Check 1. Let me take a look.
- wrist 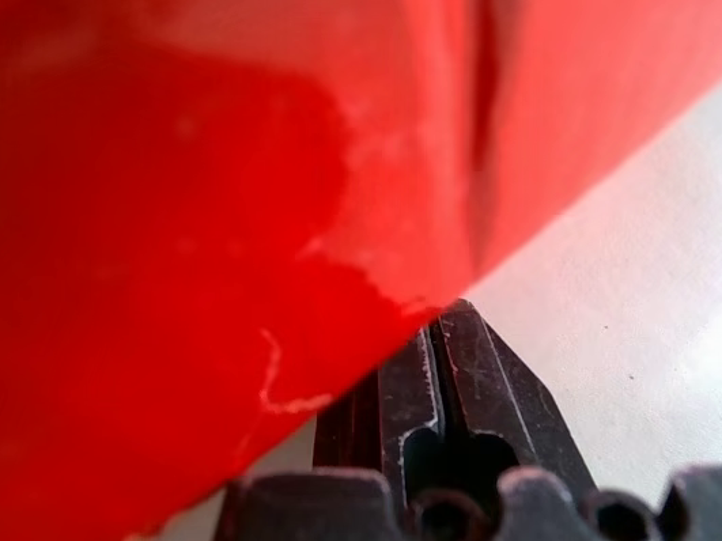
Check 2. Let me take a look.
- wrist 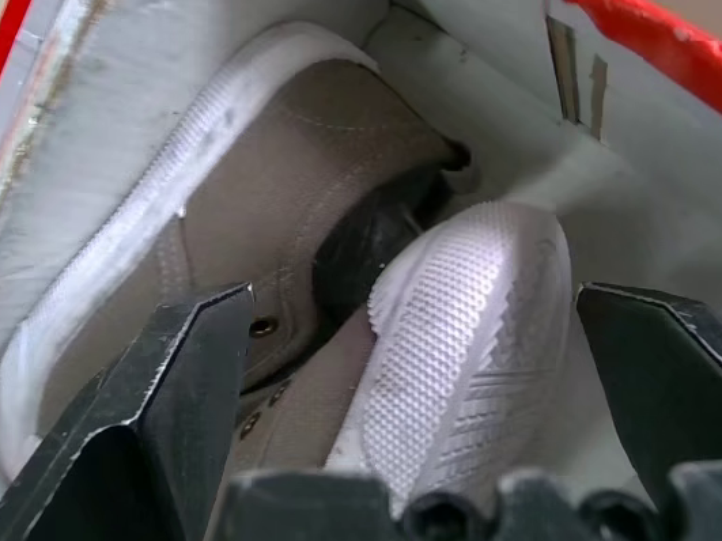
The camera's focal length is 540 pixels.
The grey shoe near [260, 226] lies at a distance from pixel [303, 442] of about 2 inches.
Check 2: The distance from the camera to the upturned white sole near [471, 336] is 4 inches.
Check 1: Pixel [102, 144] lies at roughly 3 inches from the camera.
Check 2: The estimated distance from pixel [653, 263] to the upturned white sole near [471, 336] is 3 inches.
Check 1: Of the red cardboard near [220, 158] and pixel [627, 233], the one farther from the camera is pixel [627, 233].
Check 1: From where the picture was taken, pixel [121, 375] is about 3 inches away.
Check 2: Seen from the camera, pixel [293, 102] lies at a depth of 5 inches.
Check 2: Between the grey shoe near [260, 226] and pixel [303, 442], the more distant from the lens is the grey shoe near [260, 226].
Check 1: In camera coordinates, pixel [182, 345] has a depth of 3 inches.
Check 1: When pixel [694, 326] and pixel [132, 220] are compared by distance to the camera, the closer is pixel [132, 220].
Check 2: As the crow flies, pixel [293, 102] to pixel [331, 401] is 3 inches.
